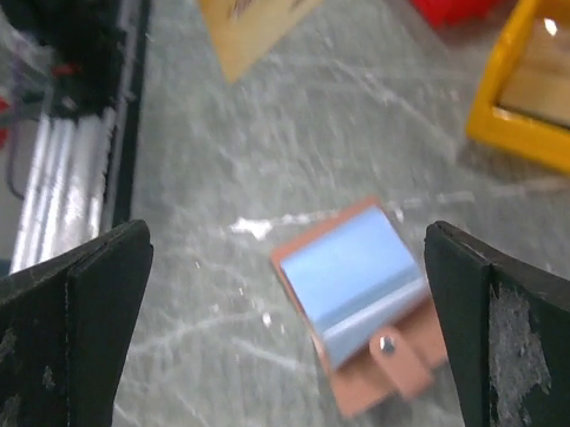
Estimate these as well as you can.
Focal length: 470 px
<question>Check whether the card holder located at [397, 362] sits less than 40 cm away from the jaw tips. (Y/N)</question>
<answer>Y</answer>
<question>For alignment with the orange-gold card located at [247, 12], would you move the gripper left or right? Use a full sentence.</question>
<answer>For alignment with the orange-gold card located at [247, 12], the direction of travel is left.</answer>
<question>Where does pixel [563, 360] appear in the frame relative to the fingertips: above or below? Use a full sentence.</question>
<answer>Pixel [563, 360] appears below the fingertips in the frame.</answer>
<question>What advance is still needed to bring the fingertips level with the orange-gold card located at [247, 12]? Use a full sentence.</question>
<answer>Depth-wise, along the approach, the orange-gold card located at [247, 12] lies in front of the fingers by 98 mm.</answer>
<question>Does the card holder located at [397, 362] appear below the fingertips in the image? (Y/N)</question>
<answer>Y.</answer>
